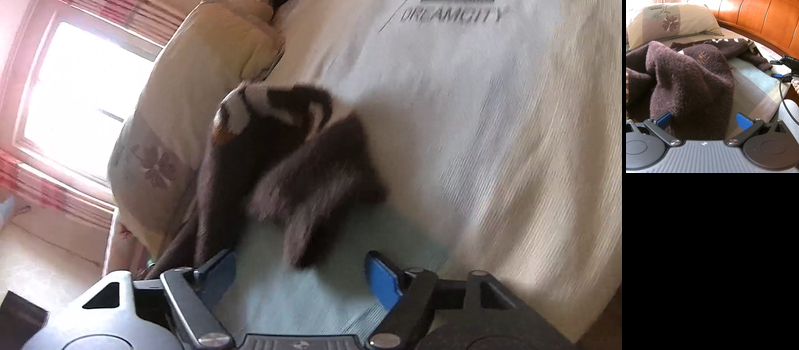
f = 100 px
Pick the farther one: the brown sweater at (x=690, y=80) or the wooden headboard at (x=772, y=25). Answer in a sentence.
Measured from the camera, the farther of the brown sweater at (x=690, y=80) and the wooden headboard at (x=772, y=25) is the wooden headboard.

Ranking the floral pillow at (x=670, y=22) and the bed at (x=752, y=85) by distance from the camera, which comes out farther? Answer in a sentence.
When the floral pillow at (x=670, y=22) and the bed at (x=752, y=85) are compared by camera distance, the farther is the floral pillow.

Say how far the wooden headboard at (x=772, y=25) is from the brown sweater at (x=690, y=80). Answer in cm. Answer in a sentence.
The Euclidean distance from the wooden headboard at (x=772, y=25) to the brown sweater at (x=690, y=80) measures 83.8 cm.

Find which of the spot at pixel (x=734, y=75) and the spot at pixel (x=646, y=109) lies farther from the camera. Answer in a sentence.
Measured from the camera, the farther of the spot at pixel (x=734, y=75) and the spot at pixel (x=646, y=109) is the spot at pixel (x=734, y=75).

